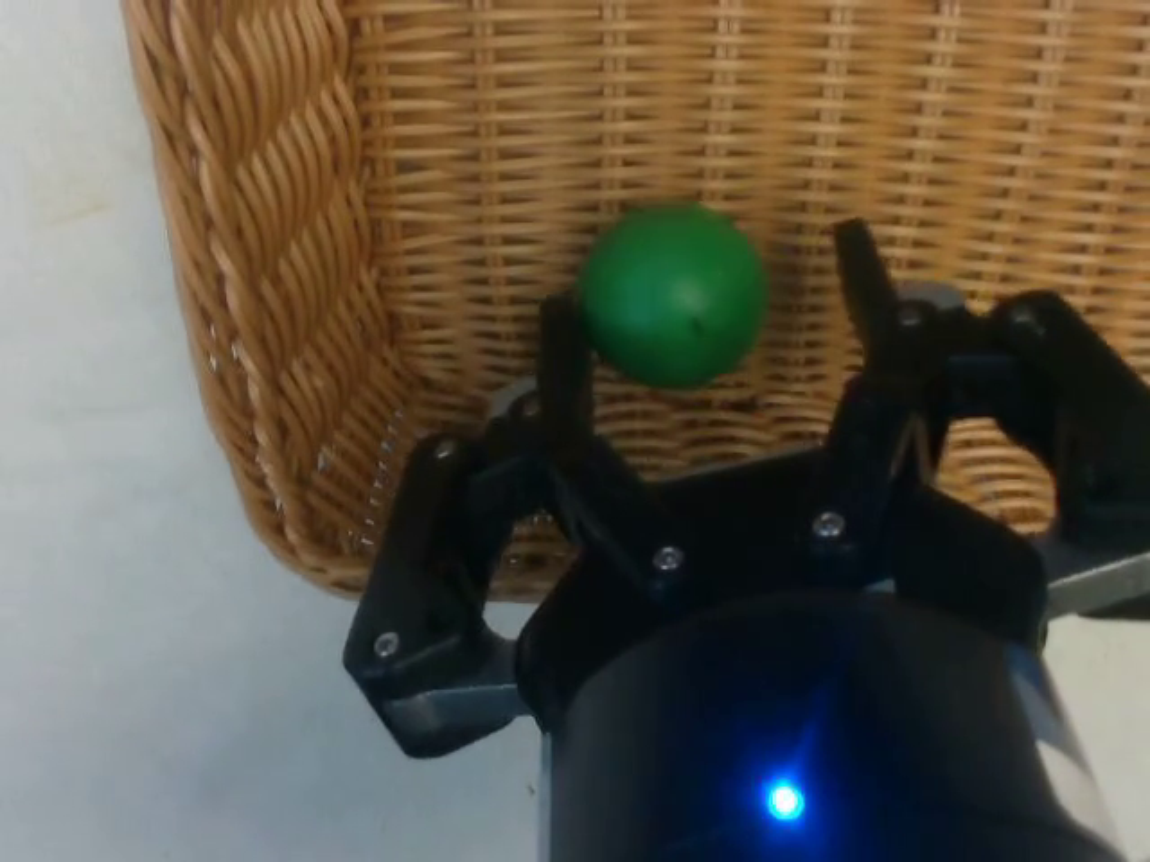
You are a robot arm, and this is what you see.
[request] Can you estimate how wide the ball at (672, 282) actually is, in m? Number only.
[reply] 0.040
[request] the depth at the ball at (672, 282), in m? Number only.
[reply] 0.222
